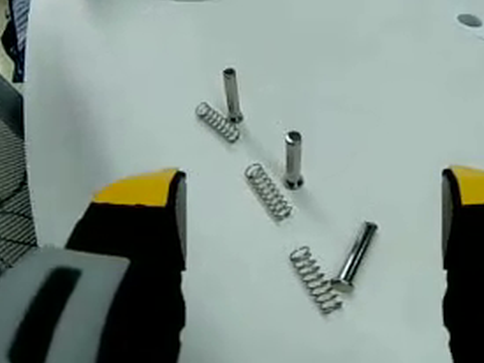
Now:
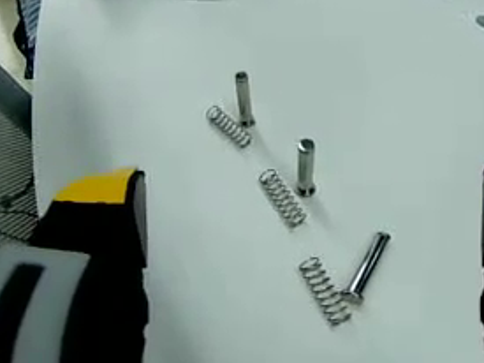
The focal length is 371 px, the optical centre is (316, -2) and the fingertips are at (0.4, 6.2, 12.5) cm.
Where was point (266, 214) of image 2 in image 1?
[254, 207]
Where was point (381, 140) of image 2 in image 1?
[365, 133]
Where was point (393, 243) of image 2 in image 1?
[380, 232]
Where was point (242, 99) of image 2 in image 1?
[230, 95]
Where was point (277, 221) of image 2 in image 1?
[263, 214]
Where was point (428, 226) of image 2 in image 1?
[412, 217]
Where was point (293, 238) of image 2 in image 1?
[280, 230]
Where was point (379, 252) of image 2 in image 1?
[367, 242]
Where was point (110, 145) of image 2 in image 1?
[102, 144]
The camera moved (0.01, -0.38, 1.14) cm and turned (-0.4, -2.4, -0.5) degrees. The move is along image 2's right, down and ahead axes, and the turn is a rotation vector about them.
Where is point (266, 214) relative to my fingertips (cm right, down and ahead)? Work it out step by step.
Same point in image 1: (254, 207)
Lens distortion: too large to triangulate
Depth by eye ~ 24.8 cm
Right of the camera ~ -3.8 cm
Down from the camera ~ 16.5 cm
From the fingertips = (right, down, depth) - fingertips = (-3.8, 16.5, 24.8) - (0.4, 6.2, 12.5) = (-4.2, 10.3, 12.3) cm
Between the fingers? no
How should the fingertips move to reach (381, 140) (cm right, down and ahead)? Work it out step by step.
Same point in image 1: (365, 133)
Lens distortion: too large to triangulate
Depth by eye ~ 32.2 cm
Right of the camera ~ 6.0 cm
Down from the camera ~ 13.1 cm
From the fingertips = (right, down, depth) - fingertips = (6.0, 13.1, 32.2) - (0.4, 6.2, 12.5) = (5.6, 6.9, 19.7) cm
Between the fingers? no
